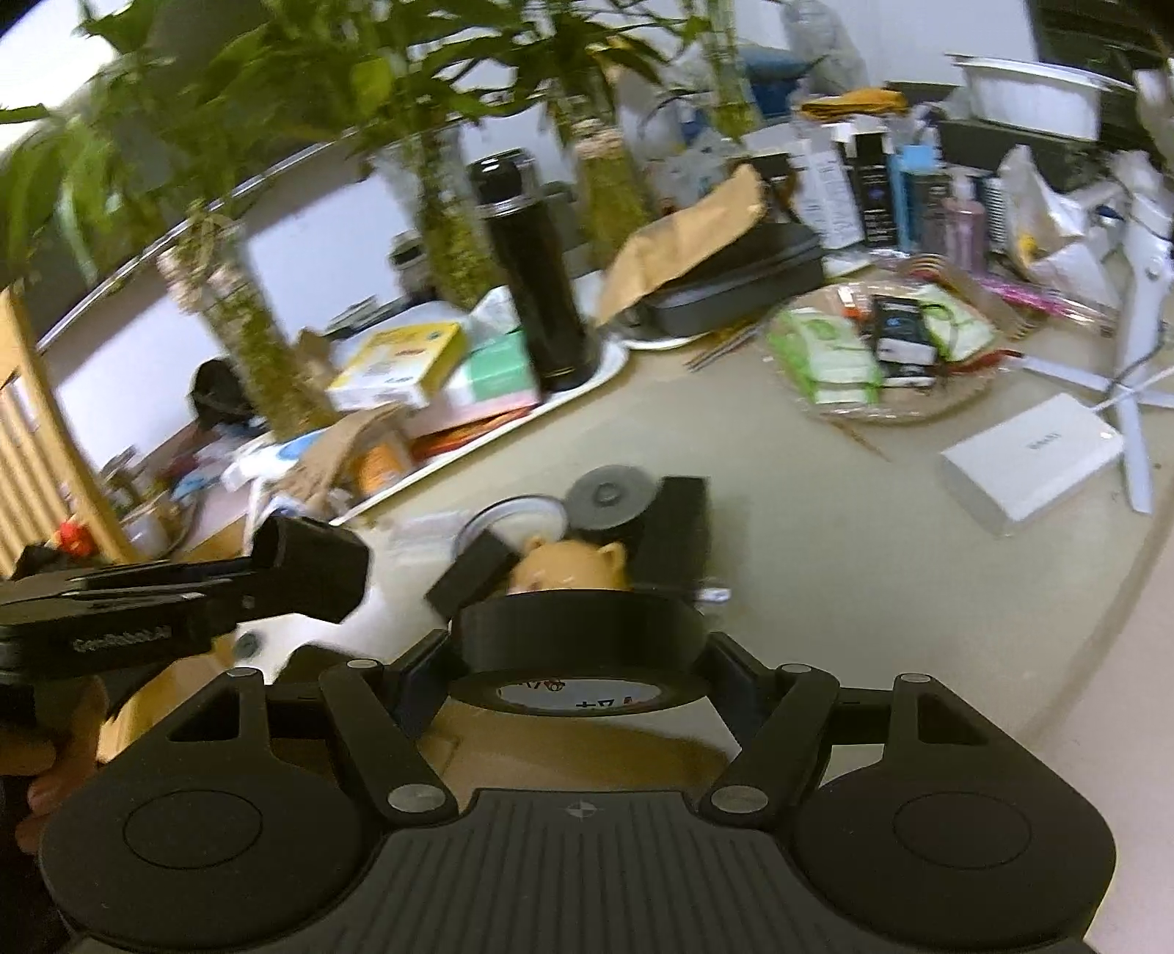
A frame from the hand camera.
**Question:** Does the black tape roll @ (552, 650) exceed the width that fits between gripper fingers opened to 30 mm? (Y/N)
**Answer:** Y.

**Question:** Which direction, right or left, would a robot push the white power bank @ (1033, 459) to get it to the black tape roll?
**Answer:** left

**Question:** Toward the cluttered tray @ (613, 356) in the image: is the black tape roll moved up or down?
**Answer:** up

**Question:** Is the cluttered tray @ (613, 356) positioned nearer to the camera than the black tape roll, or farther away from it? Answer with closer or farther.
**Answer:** farther

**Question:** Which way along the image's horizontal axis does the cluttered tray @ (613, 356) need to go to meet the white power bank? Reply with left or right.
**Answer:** right

